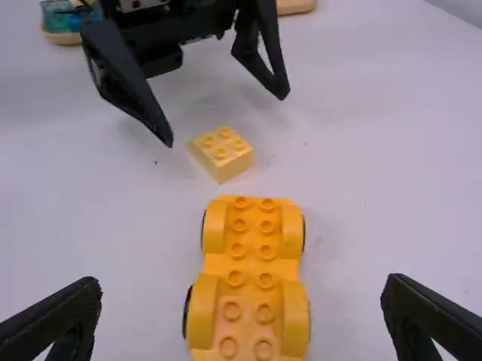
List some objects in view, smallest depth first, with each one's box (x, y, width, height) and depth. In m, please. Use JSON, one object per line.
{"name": "yellow toy car base", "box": [183, 196, 127, 165], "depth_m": 0.145}
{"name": "yellow toy brick", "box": [188, 126, 66, 58], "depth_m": 0.210}

